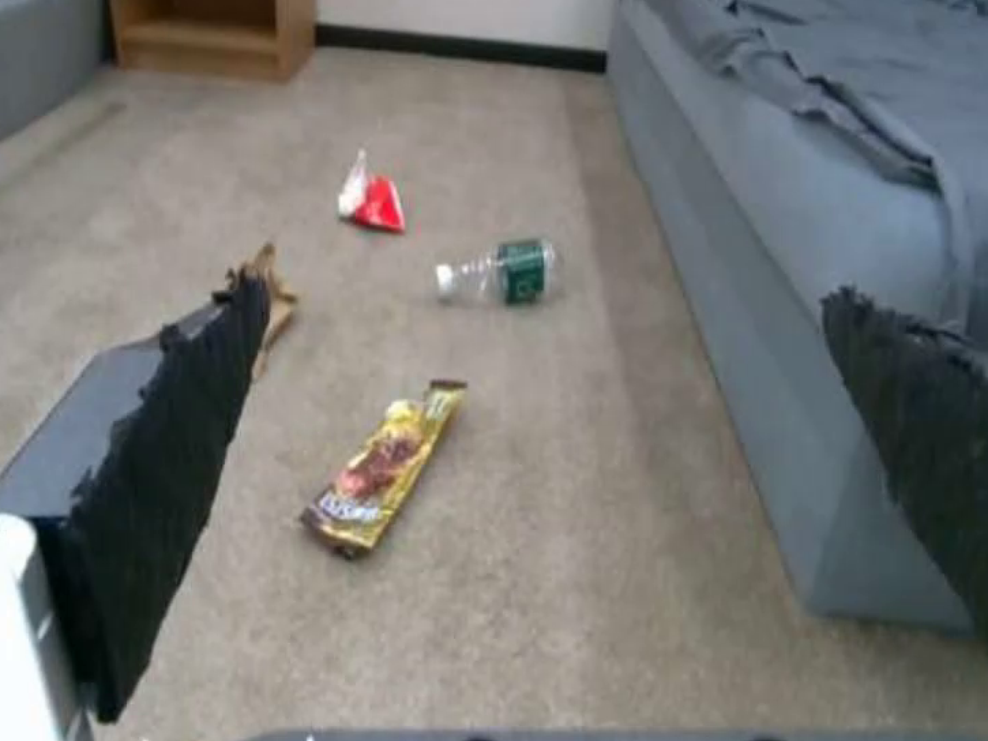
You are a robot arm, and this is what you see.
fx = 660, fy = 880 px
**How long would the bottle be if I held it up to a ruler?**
That's around 16.7 cm.

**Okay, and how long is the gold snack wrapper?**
Approximately 20.4 cm.

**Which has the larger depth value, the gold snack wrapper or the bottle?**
Looks like the bottle.

